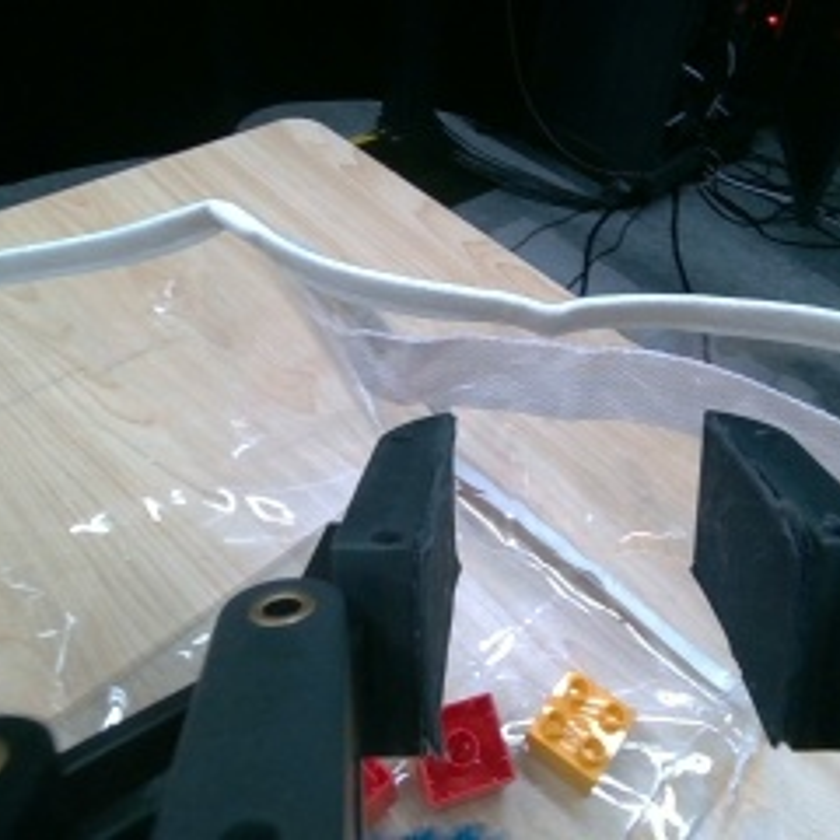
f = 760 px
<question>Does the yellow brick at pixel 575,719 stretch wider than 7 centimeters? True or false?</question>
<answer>false</answer>
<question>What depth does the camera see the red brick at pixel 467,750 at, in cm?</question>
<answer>27.4 centimeters</answer>
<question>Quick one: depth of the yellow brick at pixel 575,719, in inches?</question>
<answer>11.3 inches</answer>
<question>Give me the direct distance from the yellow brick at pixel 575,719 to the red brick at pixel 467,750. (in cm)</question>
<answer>4.3 centimeters</answer>
